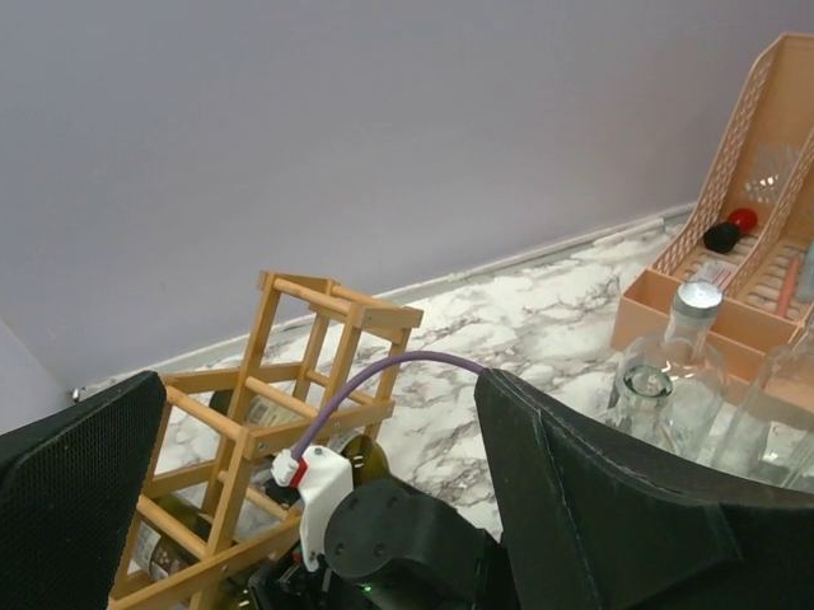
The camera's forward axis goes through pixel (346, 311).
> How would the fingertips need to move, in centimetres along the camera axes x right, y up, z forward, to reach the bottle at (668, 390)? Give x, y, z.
(21.9, -3.3, 21.0)
